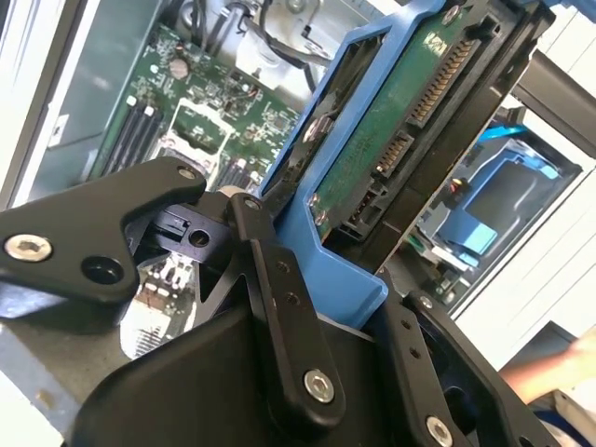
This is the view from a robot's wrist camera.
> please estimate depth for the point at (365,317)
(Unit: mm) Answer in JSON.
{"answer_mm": 112}
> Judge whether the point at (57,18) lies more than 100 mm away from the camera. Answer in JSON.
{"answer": true}
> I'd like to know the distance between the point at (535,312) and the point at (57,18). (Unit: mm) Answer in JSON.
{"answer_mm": 754}
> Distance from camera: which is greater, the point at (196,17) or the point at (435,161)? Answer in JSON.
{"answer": "point at (196,17)"}
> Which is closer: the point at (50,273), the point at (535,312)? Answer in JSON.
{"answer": "point at (50,273)"}
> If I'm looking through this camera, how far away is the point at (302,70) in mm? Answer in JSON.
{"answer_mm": 430}
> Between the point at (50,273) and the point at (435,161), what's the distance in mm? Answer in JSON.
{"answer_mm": 99}
